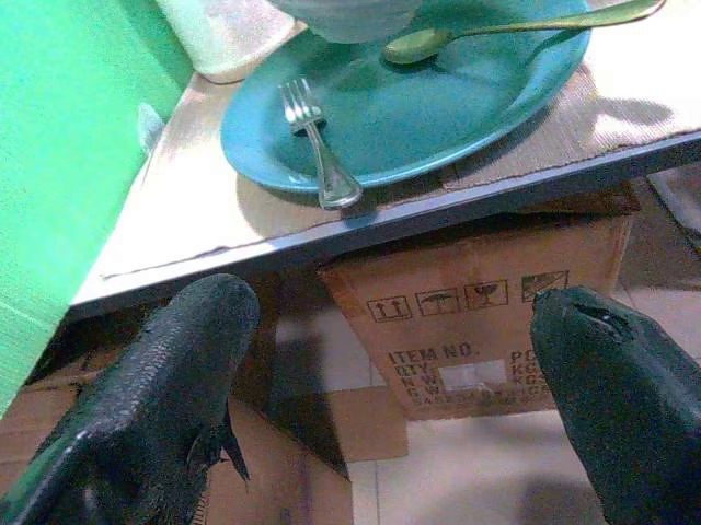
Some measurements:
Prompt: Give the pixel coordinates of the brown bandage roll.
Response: brown bandage roll not visible

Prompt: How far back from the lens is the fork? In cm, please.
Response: 24

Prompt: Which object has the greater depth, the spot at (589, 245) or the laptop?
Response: not visible

